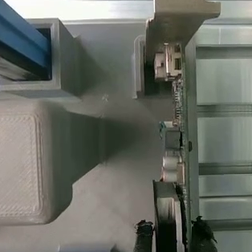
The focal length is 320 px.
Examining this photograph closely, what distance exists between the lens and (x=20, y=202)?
0.071 metres

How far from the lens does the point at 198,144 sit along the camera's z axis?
214 millimetres

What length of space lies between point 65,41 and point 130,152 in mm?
80

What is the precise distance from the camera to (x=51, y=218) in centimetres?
7.3

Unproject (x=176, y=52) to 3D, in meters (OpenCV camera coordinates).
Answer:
(0.021, -0.030, 0.130)

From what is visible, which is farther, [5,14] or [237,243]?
[237,243]

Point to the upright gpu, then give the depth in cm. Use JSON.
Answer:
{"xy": [172, 176], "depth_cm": 14.1}

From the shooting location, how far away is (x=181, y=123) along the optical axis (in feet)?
0.442

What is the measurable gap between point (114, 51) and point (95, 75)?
0.020 metres

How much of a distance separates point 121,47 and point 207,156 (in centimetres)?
9.4

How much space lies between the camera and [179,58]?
0.130 meters

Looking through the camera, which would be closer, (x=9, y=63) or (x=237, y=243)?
(x=9, y=63)

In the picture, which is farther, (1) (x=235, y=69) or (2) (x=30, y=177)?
(1) (x=235, y=69)

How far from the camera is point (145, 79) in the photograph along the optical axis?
181 millimetres

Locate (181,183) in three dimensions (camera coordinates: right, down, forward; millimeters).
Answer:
(25, 26, 140)

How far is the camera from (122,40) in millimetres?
213

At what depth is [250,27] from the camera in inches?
8.32

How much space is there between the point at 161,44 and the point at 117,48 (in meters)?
0.086
